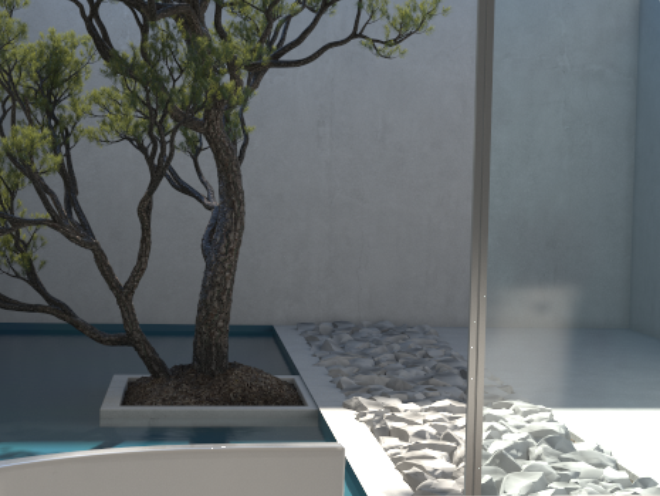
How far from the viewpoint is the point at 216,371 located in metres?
6.16

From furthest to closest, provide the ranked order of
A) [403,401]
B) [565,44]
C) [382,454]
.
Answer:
[403,401]
[382,454]
[565,44]

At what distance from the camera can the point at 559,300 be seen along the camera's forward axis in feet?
11.1

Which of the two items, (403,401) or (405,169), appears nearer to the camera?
(403,401)

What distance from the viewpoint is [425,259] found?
9285 millimetres

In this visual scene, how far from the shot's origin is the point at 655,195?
338 cm

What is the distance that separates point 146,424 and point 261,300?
3.55 meters

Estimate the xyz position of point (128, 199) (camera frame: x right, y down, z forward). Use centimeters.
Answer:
(-144, -35, 903)

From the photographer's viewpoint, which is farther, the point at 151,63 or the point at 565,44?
the point at 151,63

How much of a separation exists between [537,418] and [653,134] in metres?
0.83

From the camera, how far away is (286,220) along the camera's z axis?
9.16 metres

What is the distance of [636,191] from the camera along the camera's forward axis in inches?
133

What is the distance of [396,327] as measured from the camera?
918 centimetres

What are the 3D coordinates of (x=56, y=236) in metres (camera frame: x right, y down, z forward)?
(-1.95, -0.08, 8.99)

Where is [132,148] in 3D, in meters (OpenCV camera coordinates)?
(-1.41, -0.71, 9.01)

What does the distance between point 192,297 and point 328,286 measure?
3.26ft

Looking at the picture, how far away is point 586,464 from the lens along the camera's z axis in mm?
3405

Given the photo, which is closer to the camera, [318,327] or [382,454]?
[382,454]

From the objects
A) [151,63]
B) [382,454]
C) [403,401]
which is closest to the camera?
[382,454]

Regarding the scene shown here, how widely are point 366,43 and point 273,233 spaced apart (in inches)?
159

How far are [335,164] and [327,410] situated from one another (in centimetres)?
361

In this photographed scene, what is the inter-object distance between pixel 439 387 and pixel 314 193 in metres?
3.15

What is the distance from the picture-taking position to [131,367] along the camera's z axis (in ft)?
24.1
